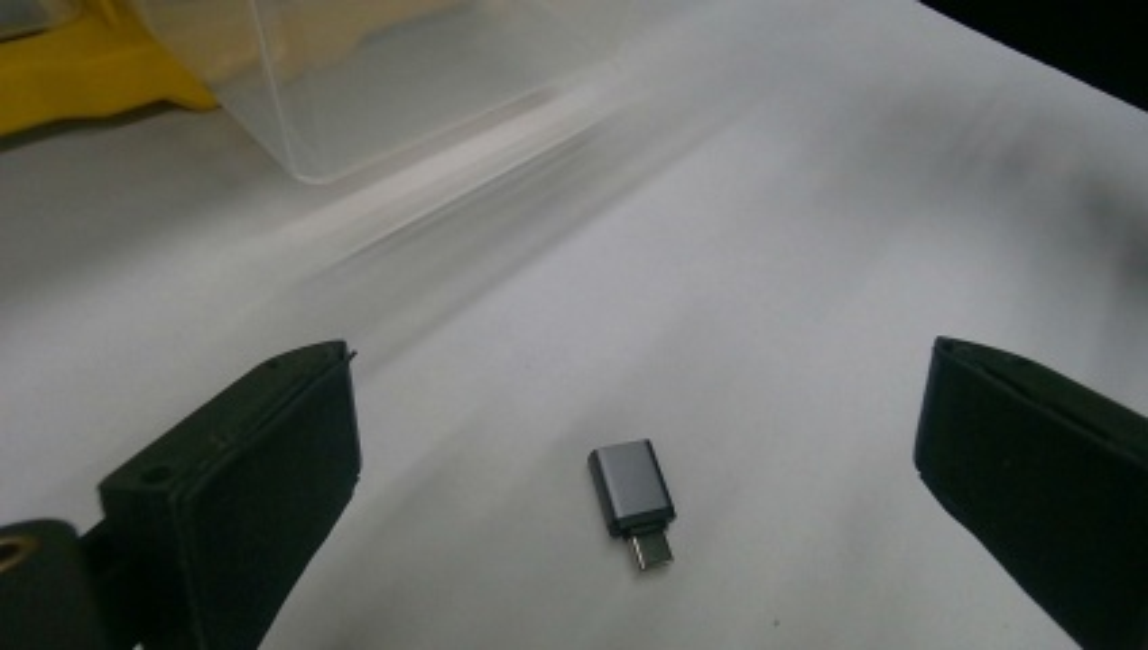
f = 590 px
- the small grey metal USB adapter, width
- 1.4 cm
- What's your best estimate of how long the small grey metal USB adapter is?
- 2.6 cm
